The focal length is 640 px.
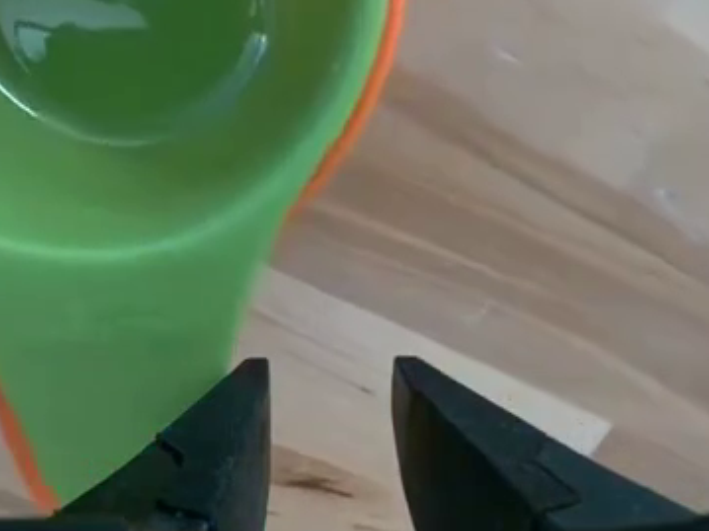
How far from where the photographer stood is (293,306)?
15.8 cm

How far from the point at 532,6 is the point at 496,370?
0.291ft

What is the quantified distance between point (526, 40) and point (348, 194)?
5.1 centimetres

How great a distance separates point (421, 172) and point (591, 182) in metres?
0.041

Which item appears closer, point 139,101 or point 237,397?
point 237,397

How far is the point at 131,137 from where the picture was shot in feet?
0.434

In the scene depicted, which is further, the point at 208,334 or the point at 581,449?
the point at 581,449

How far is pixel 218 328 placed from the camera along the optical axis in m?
0.097

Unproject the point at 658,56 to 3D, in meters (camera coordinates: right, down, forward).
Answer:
(0.067, -0.047, 0.153)

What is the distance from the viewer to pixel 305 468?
6.90 inches

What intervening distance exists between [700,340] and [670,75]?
2.81 inches

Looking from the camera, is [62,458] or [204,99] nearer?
[62,458]

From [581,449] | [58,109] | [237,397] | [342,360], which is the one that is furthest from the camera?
[581,449]

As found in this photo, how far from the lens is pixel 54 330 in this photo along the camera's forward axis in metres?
0.091

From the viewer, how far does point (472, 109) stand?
0.490 feet

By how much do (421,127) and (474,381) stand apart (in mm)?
70

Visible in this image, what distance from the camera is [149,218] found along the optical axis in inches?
3.86

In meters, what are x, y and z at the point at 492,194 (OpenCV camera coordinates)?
(0.032, -0.017, 0.157)

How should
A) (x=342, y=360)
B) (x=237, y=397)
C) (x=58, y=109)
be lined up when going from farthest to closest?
1. (x=342, y=360)
2. (x=58, y=109)
3. (x=237, y=397)

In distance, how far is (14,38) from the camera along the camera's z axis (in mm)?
124

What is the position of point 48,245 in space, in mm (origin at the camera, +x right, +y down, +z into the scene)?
(-44, -3, 87)

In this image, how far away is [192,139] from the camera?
0.433ft

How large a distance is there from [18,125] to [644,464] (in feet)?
0.612
